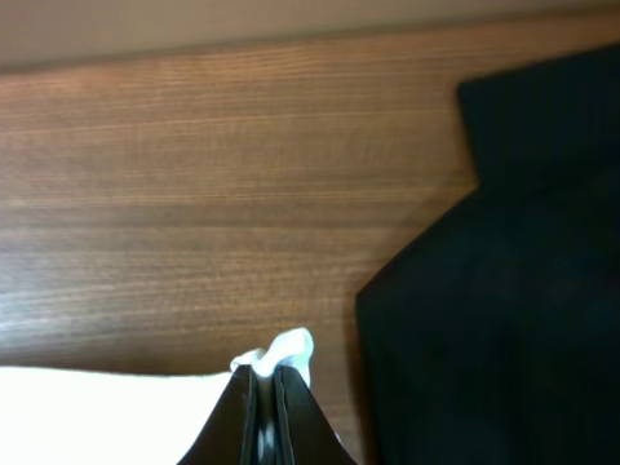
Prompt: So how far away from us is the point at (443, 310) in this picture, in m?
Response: 0.225 m

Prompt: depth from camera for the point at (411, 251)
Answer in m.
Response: 0.232 m

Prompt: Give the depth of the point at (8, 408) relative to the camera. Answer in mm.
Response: 200 mm

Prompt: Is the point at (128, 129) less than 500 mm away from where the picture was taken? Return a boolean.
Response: true

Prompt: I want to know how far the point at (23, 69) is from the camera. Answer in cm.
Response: 24.6 cm

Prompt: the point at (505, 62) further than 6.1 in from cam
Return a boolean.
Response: true

